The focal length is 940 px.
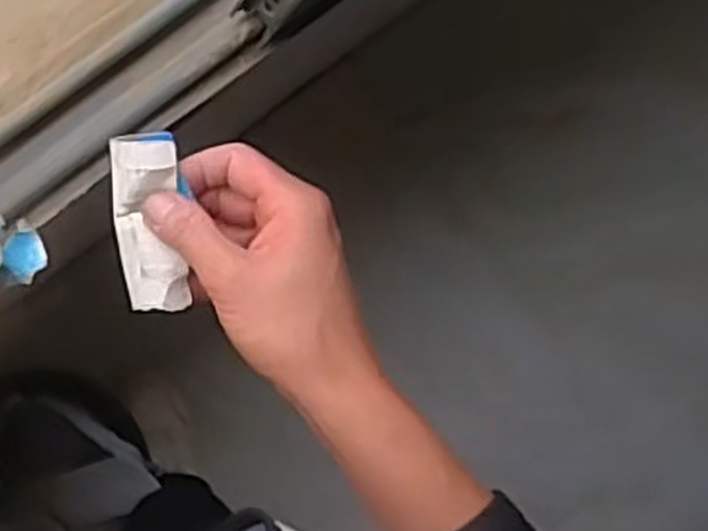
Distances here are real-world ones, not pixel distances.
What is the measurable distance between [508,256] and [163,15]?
1443 millimetres

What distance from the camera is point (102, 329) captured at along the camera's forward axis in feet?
4.741

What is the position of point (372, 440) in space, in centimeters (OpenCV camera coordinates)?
(0.4, 7.5, 41.9)

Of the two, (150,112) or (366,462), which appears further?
(150,112)

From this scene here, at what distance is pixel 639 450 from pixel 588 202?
0.545 metres

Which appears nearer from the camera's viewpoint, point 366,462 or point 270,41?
point 366,462

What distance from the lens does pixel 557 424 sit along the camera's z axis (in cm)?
197.0

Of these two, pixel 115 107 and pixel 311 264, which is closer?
pixel 311 264

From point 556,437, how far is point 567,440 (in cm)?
3.3

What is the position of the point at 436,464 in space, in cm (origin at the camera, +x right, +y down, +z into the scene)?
(3.1, 8.5, 42.6)

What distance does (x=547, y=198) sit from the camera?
1903 millimetres

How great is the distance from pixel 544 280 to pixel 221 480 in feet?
2.866

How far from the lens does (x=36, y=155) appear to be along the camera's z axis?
0.543 meters

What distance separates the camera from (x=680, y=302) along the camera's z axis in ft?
6.778

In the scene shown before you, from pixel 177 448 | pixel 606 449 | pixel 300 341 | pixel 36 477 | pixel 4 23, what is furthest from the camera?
pixel 606 449

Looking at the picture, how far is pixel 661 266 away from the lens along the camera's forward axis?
6.590ft

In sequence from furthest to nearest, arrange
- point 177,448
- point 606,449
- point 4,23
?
point 606,449 → point 177,448 → point 4,23

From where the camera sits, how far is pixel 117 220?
1.479 ft

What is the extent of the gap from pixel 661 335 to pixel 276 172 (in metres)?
1.765

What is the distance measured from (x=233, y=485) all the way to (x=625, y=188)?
964 mm

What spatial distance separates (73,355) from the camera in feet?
4.753

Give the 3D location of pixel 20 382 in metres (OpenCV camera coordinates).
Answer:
(-0.387, 0.136, 1.039)

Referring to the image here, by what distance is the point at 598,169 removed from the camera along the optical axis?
1.901 metres
